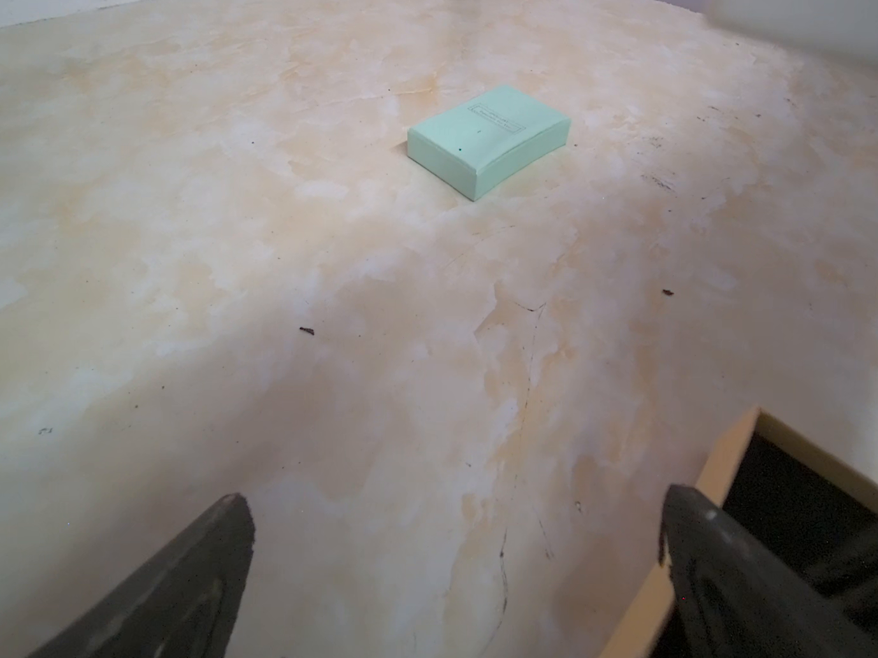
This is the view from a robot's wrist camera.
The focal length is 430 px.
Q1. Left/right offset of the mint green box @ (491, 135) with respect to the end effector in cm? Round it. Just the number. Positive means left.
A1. -2

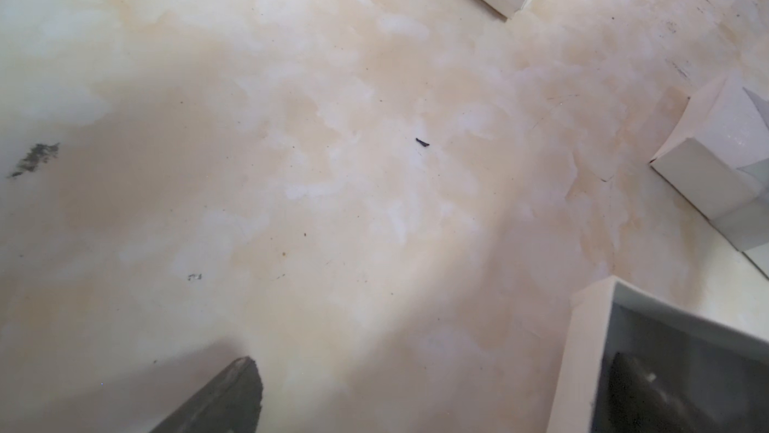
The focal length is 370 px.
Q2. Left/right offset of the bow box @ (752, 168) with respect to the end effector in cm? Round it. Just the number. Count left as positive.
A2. -15

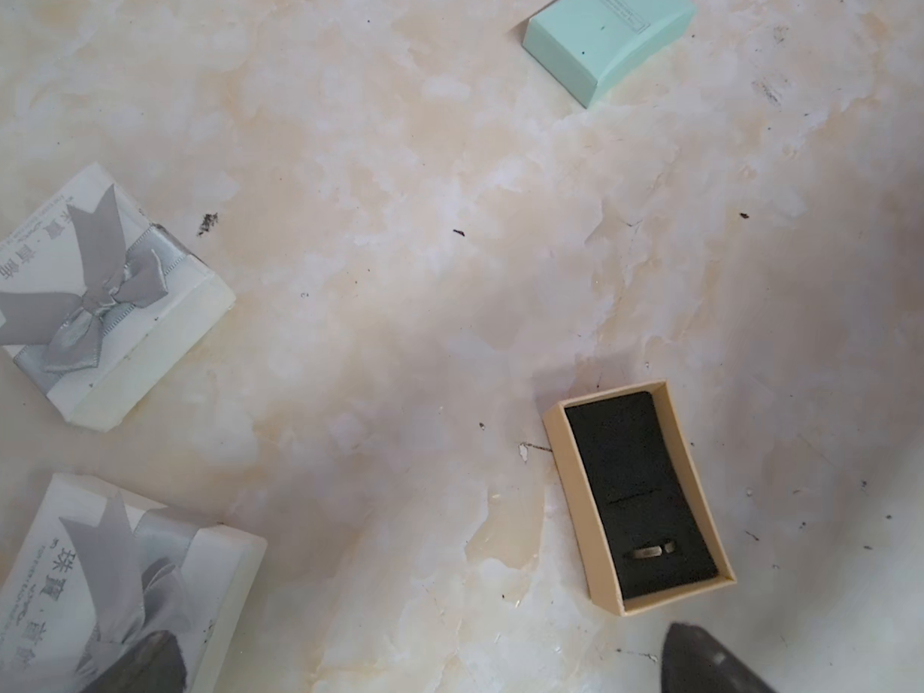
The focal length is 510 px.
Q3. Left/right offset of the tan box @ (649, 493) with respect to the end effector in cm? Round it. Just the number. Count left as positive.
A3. -9

